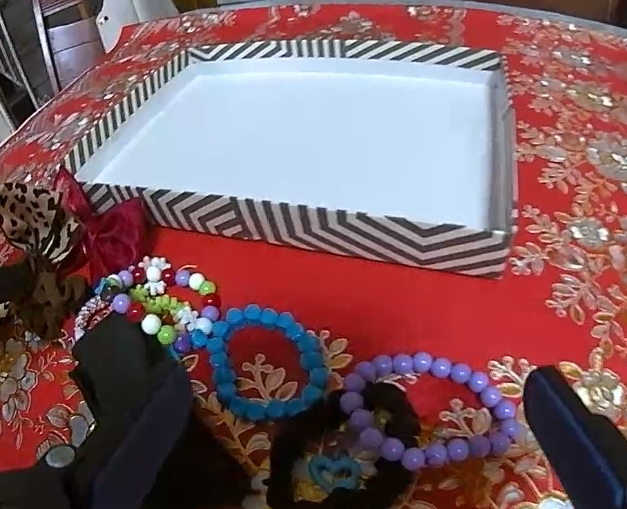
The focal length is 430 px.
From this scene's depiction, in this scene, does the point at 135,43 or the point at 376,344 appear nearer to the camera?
the point at 376,344

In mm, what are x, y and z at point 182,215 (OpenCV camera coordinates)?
(-82, -24, 254)

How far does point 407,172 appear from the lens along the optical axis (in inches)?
10.84

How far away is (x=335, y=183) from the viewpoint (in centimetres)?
27.7

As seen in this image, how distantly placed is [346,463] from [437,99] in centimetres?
29.3

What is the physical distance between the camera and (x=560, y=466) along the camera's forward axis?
77 mm

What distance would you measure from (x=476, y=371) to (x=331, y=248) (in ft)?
0.330

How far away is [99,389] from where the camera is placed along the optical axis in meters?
0.163

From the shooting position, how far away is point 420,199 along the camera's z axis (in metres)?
0.256

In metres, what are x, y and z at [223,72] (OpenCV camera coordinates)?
(-0.101, -0.195, 0.422)

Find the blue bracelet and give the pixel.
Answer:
[265,364]

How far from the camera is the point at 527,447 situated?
0.151 m

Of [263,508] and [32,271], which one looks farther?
[32,271]

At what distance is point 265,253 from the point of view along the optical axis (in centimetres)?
24.8

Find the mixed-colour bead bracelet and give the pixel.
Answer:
(159,295)

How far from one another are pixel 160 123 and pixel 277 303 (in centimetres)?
25.3

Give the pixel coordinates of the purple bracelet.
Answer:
(433, 411)

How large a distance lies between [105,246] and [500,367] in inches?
9.37

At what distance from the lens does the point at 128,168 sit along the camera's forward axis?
0.336 metres

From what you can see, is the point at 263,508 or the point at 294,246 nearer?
the point at 263,508

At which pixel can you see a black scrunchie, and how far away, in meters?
(344,467), 0.155 meters
